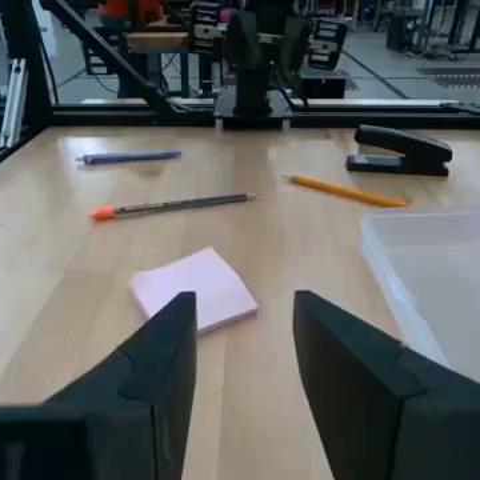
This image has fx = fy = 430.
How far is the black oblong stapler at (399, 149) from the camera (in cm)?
53.5
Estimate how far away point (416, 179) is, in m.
0.524
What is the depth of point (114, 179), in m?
0.537
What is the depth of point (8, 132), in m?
0.657
